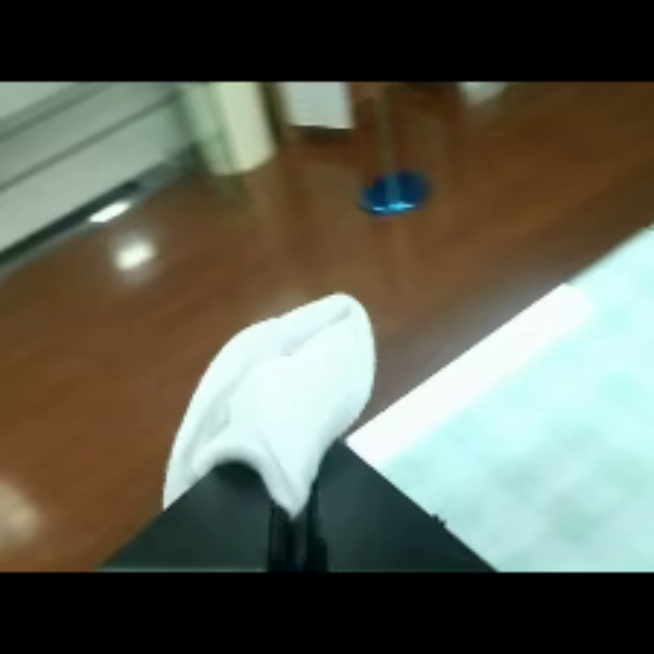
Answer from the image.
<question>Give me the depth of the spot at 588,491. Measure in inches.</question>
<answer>~27.2in.</answer>
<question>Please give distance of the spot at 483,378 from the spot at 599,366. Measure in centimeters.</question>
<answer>~12.9cm.</answer>
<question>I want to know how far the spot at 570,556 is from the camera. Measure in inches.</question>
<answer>~25.6in.</answer>
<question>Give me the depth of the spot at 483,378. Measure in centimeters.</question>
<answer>~82.3cm.</answer>
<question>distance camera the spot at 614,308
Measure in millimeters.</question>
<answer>~853mm.</answer>
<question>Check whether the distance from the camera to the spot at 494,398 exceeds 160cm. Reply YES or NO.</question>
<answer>NO.</answer>
